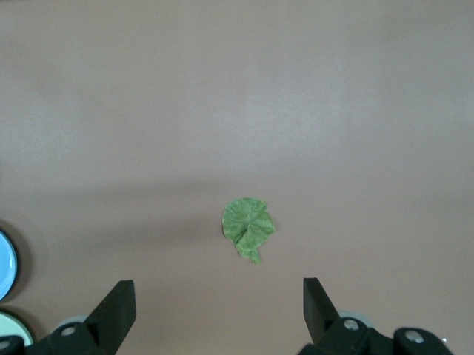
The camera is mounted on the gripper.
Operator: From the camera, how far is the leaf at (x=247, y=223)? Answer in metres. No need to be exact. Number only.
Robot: 0.61
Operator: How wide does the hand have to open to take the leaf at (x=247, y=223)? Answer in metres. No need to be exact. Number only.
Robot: 0.10
